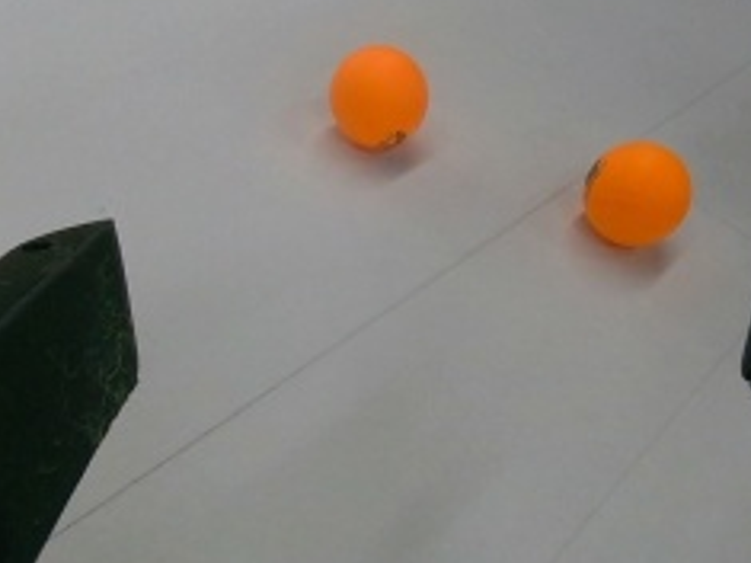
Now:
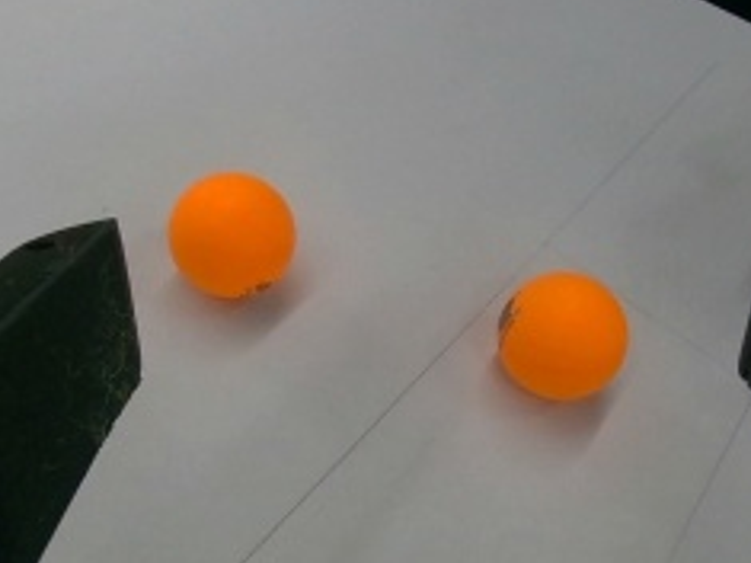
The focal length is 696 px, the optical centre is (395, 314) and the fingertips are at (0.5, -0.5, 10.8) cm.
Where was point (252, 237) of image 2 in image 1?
[397, 93]
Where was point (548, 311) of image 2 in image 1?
[628, 162]
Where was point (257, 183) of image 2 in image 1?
[402, 55]
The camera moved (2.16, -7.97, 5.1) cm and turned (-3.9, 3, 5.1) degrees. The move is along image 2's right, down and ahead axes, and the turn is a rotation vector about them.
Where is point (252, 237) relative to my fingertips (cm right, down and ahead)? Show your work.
Match in image 1: (397, 93)
Lens distortion: small
Without the rotation = (397, 93) rotated by (3.9, -3, -5.1) degrees = (338, 42)
Shift in y = 42 - 237 = -195 px
Pixels from centre = 42 - 314 = -272 px
Depth = (focal length * move down - pixels from centre * move ahead) / shift = (696 * (-7.97) - (-272) * 5.1) / (-195) = (-5547.12 - (-1387.2)) / (-195) = -4159.92 / (-195) = 21.3 cm
Right of the camera = (x - centre x) * depth / focal length = (252 - 395) * 21.3 / 696 = -4.4 cm
Down from the camera = (y - centre y) * depth / focal length = (237 - 314) * 21.3 / 696 = -2.4 cm
From the fingertips = (right, down, depth) - fingertips = (-4.4, -2.4, 21.3) - (0.5, -0.5, 10.8) = (-4.9, -1.9, 10.5) cm
Between the fingers? no
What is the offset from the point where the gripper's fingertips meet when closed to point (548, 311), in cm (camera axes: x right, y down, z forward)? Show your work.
Match in image 1: (628, 162)
Lens distortion: small
Without the rotation = (628, 162) rotated by (3.9, -3, -5.1) degrees = (576, 96)
Shift in y = 96 - 311 = -215 px
Pixels from centre = 96 - 314 = -218 px
Depth = (focal length * move down - pixels from centre * move ahead) / shift = (696 * (-7.97) - (-218) * 5.1) / (-215) = (-5547.12 - (-1111.8)) / (-215) = -4435.32 / (-215) = 20.6 cm
Right of the camera = (x - centre x) * depth / focal length = (548 - 395) * 20.6 / 696 = 4.5 cm
Down from the camera = (y - centre y) * depth / focal length = (311 - 314) * 20.6 / 696 = -0.1 cm
From the fingertips = (right, down, depth) - fingertips = (4.5, -0.1, 20.6) - (0.5, -0.5, 10.8) = (4.0, 0.4, 9.8) cm
Between the fingers? no
